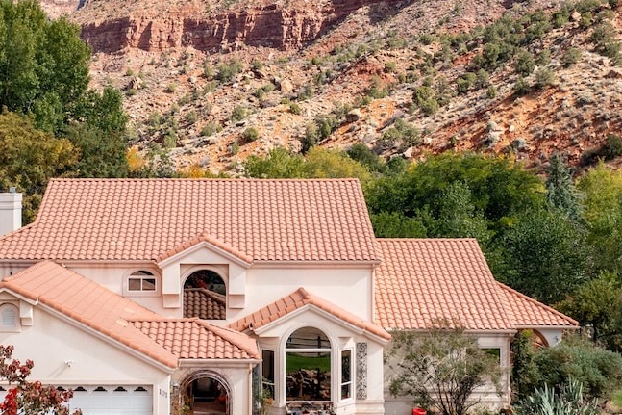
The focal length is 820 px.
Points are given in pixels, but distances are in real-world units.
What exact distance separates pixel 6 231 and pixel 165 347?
8.79 meters

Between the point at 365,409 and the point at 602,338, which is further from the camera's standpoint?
the point at 602,338

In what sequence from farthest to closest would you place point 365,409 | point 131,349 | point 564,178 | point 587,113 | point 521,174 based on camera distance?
point 587,113 → point 564,178 → point 521,174 → point 365,409 → point 131,349

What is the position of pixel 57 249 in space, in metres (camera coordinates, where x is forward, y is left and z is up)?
(24.21, 7.62, -1.29)

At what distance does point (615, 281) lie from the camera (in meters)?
35.1

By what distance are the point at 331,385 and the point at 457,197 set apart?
16.3 meters

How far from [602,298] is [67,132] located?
81.2 ft

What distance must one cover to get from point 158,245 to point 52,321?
5333mm

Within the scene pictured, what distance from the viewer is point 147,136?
77.4 m

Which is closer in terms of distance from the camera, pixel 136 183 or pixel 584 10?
pixel 136 183

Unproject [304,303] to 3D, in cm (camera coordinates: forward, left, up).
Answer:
(2256, 21, -259)

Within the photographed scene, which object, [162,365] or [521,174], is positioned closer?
[162,365]

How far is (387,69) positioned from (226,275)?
2258 inches

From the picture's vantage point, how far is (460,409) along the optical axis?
2407 centimetres

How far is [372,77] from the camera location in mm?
78637

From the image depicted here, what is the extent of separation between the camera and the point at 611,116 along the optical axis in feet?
194

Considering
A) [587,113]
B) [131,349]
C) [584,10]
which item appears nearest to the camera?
[131,349]

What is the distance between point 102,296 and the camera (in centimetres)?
2294

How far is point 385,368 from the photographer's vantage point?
2428 cm

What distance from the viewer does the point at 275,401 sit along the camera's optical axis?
2256cm

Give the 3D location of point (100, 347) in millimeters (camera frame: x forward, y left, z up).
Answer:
(19947, 5163, -3430)

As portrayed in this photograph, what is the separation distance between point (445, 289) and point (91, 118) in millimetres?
24252

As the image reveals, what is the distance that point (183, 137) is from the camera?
73880mm
